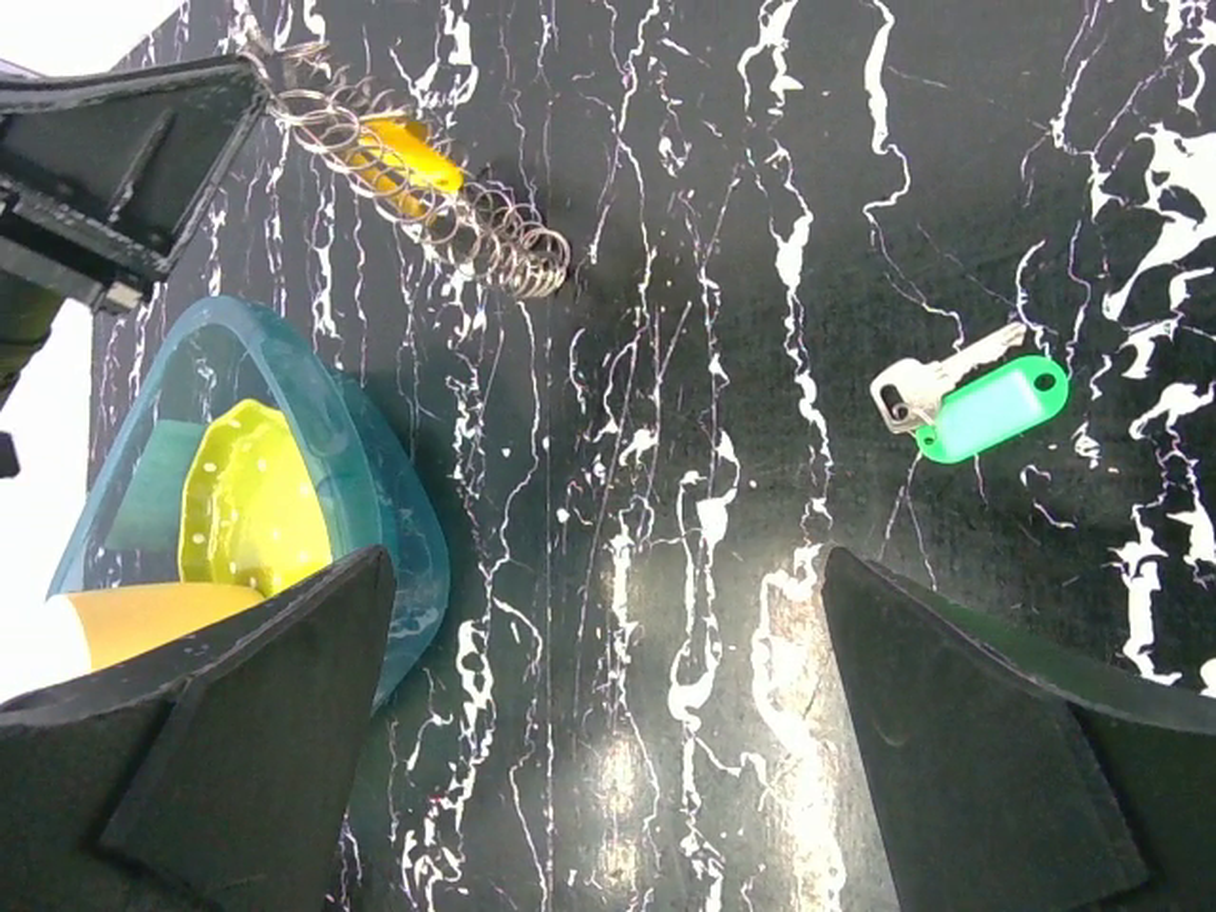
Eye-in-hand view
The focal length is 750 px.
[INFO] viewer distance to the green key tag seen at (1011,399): 23.9 centimetres.
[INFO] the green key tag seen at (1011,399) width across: 2.1 centimetres.
